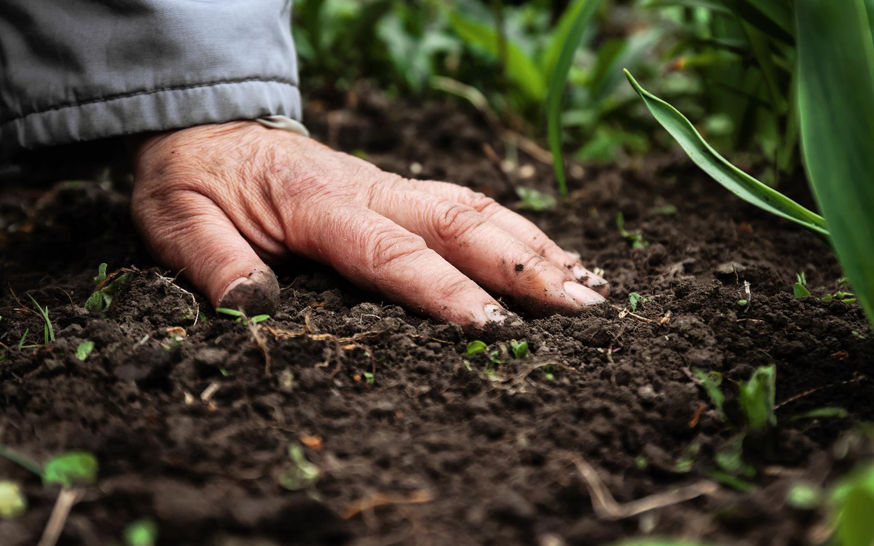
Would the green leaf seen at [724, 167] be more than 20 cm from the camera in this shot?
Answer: Yes
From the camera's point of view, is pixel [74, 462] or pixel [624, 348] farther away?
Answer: Pixel [624, 348]
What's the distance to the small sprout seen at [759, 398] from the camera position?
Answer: 29.0 cm
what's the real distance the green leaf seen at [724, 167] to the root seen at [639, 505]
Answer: 13.9 cm
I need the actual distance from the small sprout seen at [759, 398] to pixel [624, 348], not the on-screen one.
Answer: 6.6 cm
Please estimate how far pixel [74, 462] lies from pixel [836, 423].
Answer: 24.8 cm
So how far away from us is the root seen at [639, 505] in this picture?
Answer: 26.8 cm
